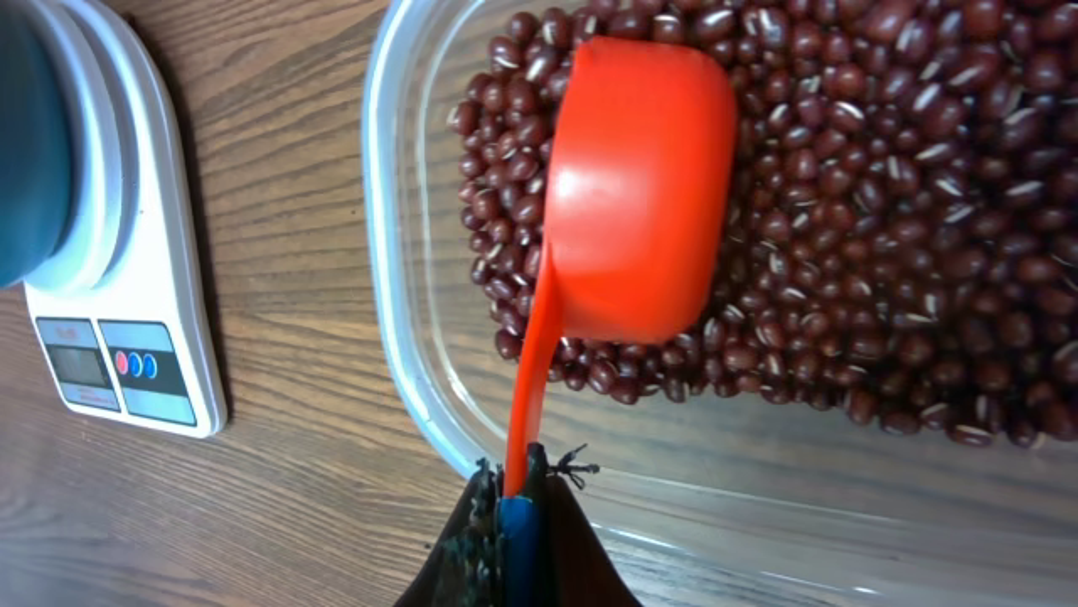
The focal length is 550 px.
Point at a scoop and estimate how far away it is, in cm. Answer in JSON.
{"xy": [642, 157], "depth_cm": 9.8}
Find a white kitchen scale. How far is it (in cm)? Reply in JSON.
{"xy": [113, 292], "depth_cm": 27.3}
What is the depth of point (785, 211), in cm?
11.7
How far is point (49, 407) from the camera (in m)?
0.384
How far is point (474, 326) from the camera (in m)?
0.196
